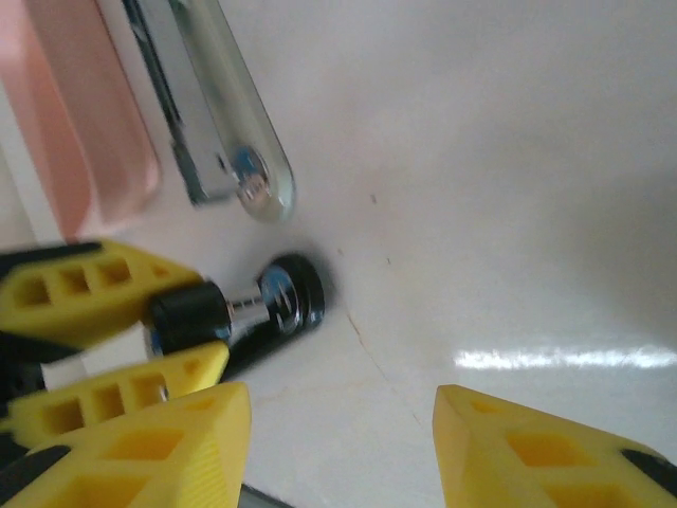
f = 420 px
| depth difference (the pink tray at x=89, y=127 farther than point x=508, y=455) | 18 cm |
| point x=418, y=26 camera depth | 12 cm |
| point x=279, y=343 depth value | 19 cm |
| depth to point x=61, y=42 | 24 cm |
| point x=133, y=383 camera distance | 13 cm |
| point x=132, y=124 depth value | 26 cm |
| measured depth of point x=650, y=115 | 9 cm |
